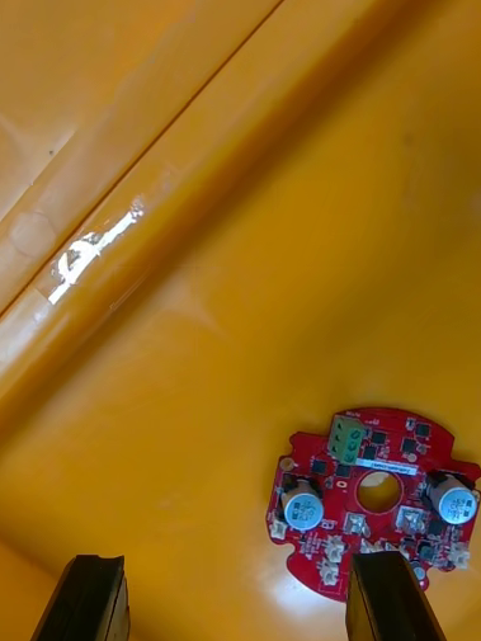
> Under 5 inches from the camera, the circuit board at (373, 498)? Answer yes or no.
No.
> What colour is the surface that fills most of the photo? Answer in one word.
Orange
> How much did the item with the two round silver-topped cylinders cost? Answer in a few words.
Can't tell from the photo
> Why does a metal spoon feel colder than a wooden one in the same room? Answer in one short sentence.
Metal conducts heat away from your hand faster than wood does.
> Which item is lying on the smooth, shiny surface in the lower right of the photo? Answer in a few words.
A red circuit board
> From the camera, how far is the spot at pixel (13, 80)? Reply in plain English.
Its depth is about 7.1 inches.
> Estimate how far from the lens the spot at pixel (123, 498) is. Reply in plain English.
Its depth is about 8.8 inches.
